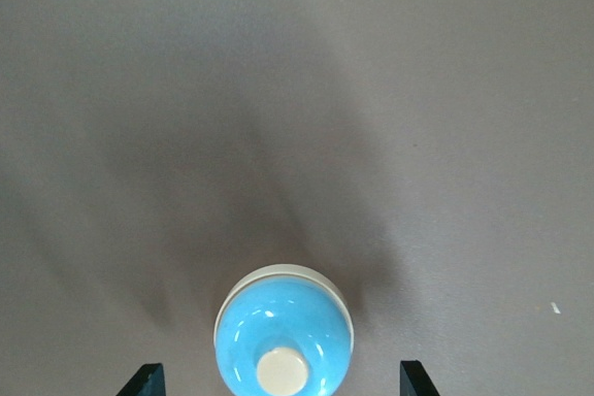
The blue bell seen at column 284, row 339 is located 2 cm from the end effector's fingertips.
